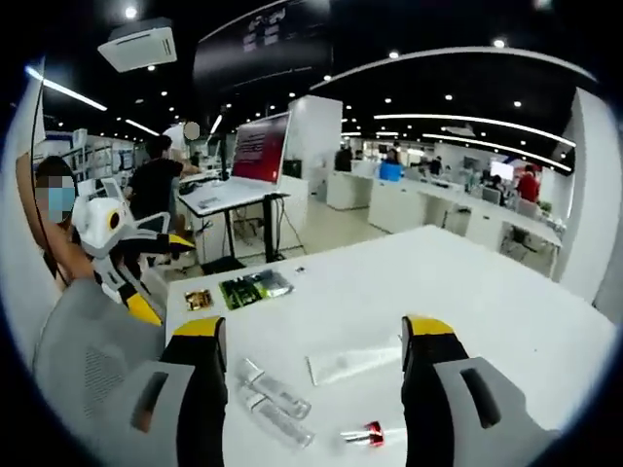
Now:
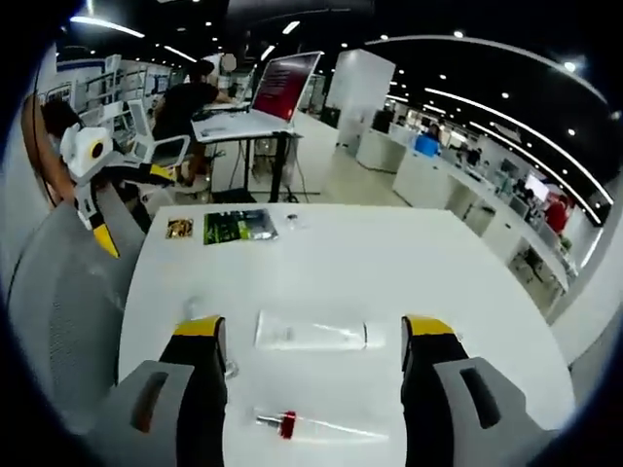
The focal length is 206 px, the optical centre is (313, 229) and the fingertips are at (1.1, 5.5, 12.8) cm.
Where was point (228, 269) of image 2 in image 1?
[262, 327]
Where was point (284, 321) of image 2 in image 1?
[330, 356]
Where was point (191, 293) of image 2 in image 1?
[238, 355]
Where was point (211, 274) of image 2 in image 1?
[249, 335]
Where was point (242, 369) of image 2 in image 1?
[312, 405]
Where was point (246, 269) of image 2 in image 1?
[279, 323]
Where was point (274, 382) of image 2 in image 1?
[344, 407]
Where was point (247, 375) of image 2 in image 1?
[319, 408]
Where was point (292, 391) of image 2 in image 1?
[362, 408]
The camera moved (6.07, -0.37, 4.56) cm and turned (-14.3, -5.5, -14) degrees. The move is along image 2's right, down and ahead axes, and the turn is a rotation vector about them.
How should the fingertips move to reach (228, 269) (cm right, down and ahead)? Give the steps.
In image 1: (262, 327)
Lens distortion: small
With the camera's turn undone = (262, 327) rotated by (14.3, 5.5, 14) degrees = (271, 257)
Disparity in x = 271 - 228 = 43 px
Pixels from centre = 271 - 313 = -42 px
Depth = (focal length * move right - pixels from centre * move ahead) / disparity = (206 * 6.07 - (-42) * 4.56) / 43 = (1250.42 - (-191.52)) / 43 = 1441.94 / 43 = 33.5 cm
Right of the camera: about -14.9 cm
Down from the camera: about 7.1 cm
Offset = (right, down, depth) - fingertips = (-14.9, 7.1, 33.5) - (1.1, 5.5, 12.8) = (-16.0, 1.6, 20.7) cm
Between the fingers? no
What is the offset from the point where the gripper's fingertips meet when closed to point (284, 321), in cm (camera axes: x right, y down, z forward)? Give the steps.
In image 1: (330, 356)
Lens distortion: noticeable, but triangulation still works here
With the camera's turn undone = (330, 356) rotated by (14.3, 5.5, 14) degrees = (325, 297)
Disparity in x = 325 - 284 = 41 px
Pixels from centre = 325 - 313 = 12 px
Depth = (focal length * move right - pixels from centre * move ahead) / disparity = (206 * 6.07 - 12 * 4.56) / 41 = (1250.42 - 54.72) / 41 = 1195.7 / 41 = 29.2 cm
Right of the camera: about -4.4 cm
Down from the camera: about 14.2 cm
Offset = (right, down, depth) - fingertips = (-4.4, 14.2, 29.2) - (1.1, 5.5, 12.8) = (-5.5, 8.7, 16.4) cm
Between the fingers? no
